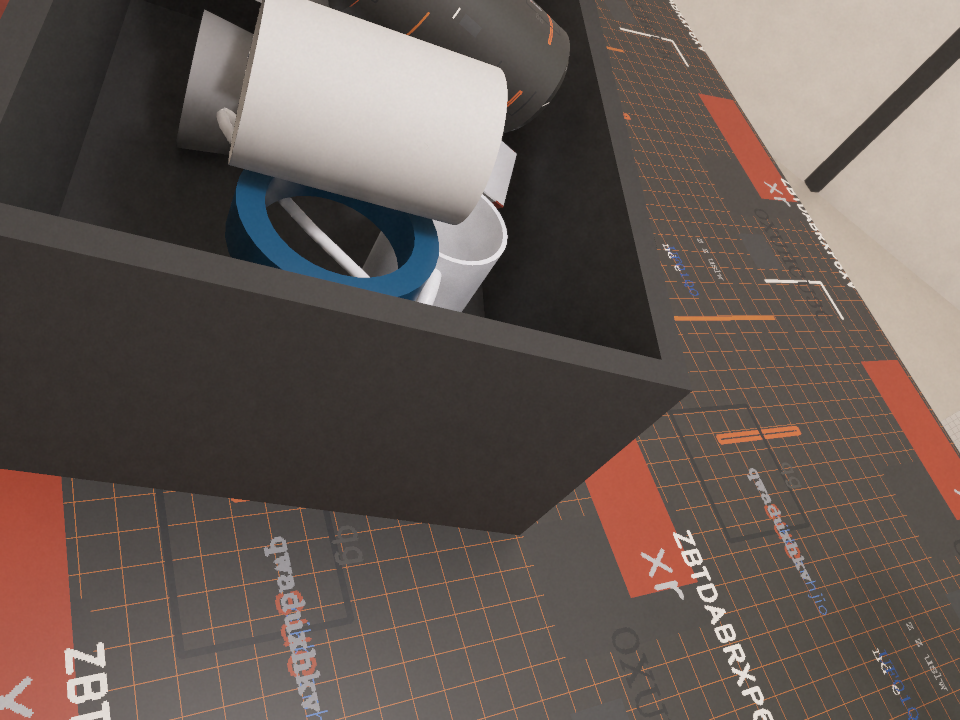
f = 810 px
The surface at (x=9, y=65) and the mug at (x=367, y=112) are 0.134 metres apart.
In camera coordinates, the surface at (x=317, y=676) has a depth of 0.391 metres.
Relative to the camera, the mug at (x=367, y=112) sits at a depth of 0.346 metres.
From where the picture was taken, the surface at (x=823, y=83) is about 2.160 metres away.
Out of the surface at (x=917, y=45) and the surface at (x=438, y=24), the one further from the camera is the surface at (x=917, y=45).
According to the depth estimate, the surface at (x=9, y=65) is 0.297 metres from the camera.
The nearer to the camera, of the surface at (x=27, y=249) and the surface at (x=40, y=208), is the surface at (x=27, y=249).
